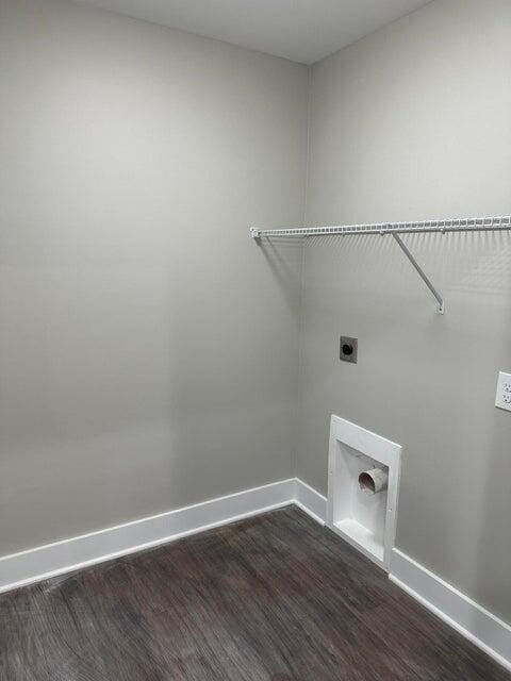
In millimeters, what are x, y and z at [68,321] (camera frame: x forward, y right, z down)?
(1866, -743, -74)

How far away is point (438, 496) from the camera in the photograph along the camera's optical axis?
1794 mm

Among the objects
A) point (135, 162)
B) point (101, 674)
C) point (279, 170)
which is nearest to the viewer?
point (101, 674)

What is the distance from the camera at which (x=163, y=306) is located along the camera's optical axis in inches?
81.0

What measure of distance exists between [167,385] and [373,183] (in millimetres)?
1250

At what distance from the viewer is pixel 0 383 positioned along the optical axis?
1.78 meters

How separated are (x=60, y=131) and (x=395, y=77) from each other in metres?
1.30

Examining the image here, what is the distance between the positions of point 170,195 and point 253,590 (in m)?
1.68

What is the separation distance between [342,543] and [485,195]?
164cm

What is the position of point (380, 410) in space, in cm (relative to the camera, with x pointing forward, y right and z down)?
(201, 54, 30)

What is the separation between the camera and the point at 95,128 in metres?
1.81

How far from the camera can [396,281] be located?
1.88 m

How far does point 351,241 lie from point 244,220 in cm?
51

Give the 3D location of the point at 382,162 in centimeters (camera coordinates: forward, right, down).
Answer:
(191, 52, -73)

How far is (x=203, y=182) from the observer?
81.4 inches

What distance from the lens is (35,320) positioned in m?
1.81

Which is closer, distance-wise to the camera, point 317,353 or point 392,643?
point 392,643

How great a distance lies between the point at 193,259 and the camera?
2.09m

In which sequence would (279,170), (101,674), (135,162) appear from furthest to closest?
(279,170), (135,162), (101,674)

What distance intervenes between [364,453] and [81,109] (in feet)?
6.04

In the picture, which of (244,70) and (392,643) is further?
(244,70)

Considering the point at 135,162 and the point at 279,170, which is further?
the point at 279,170

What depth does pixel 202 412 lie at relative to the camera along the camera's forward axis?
2.24 meters
